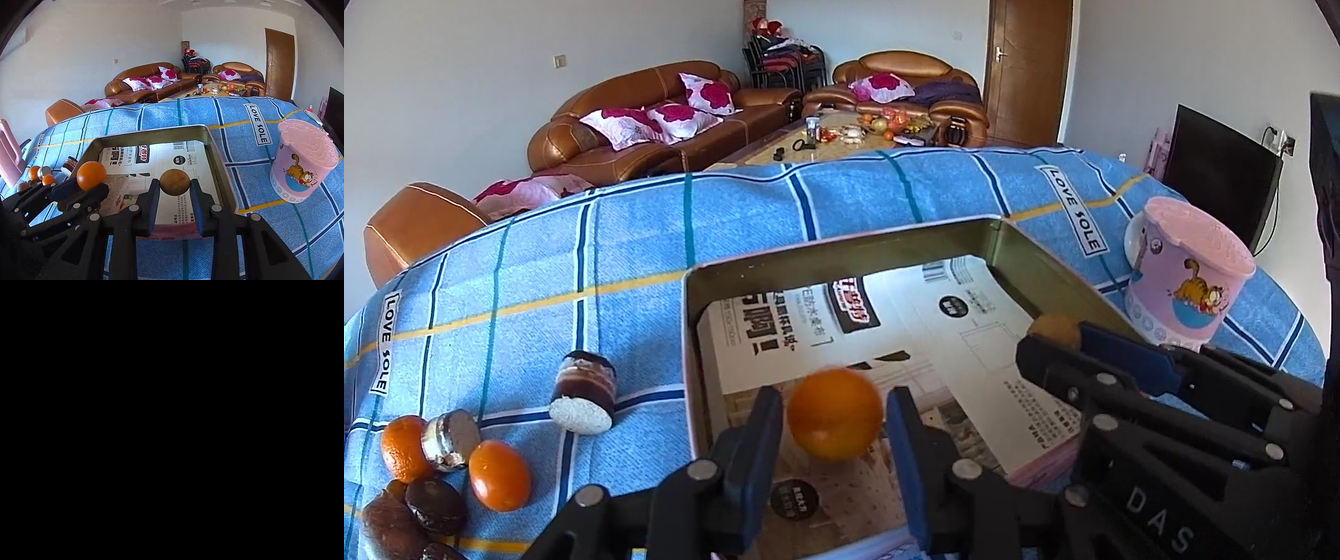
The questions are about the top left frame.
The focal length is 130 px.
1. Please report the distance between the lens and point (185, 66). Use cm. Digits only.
330.3
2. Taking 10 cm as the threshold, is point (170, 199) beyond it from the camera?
yep
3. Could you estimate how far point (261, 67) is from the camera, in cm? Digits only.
257.0
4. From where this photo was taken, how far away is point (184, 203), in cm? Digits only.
15.2
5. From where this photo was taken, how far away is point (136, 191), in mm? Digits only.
173
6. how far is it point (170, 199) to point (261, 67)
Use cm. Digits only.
414.5
